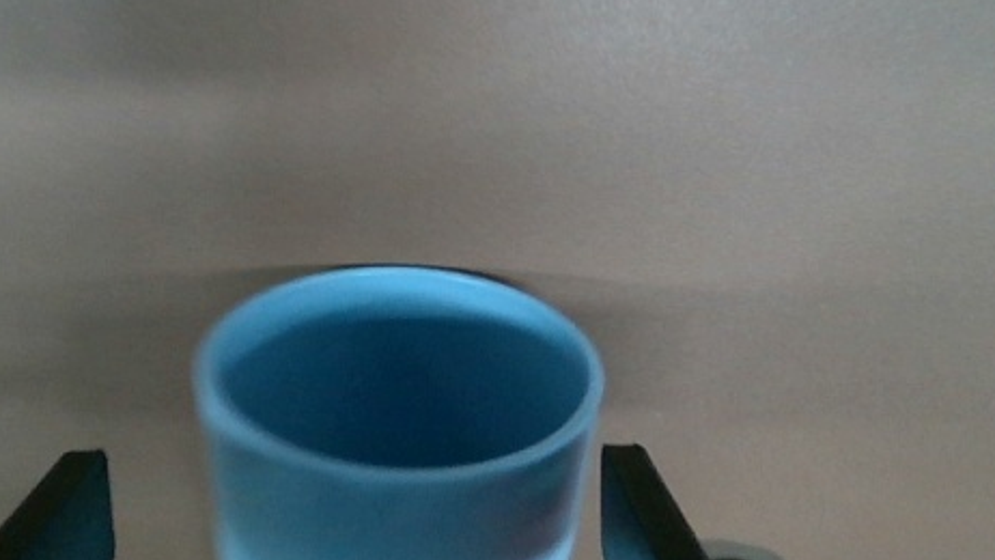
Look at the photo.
[request] From the camera, how far is the cup @ <399, 414>, in millimetres?
[reply] around 192 millimetres
[request] what's the side-to-side gap from the fingers to the cup @ <399, 414>
Report lengths in millimetres.
[reply] right by 8 millimetres
